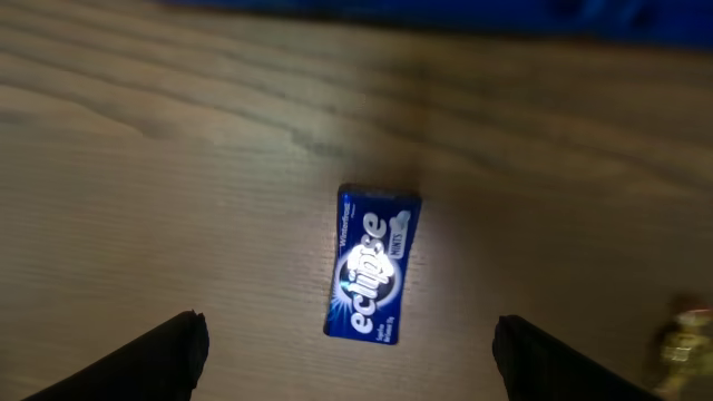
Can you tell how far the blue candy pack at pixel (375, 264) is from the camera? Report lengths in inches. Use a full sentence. Relative to the camera, the blue candy pack at pixel (375, 264) sits at a depth of 6.7 in.
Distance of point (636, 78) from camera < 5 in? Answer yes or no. No
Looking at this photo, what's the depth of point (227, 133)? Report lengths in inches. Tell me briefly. Measured from the camera, point (227, 133) is 7.4 in away.
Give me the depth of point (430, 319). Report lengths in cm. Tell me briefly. In camera coordinates, point (430, 319) has a depth of 20.2 cm.
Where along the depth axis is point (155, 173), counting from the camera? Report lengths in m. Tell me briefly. The distance between the lens and point (155, 173) is 0.194 m.
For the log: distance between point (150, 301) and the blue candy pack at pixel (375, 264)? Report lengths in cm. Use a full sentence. The 3D distance between point (150, 301) and the blue candy pack at pixel (375, 264) comes to 13.7 cm.
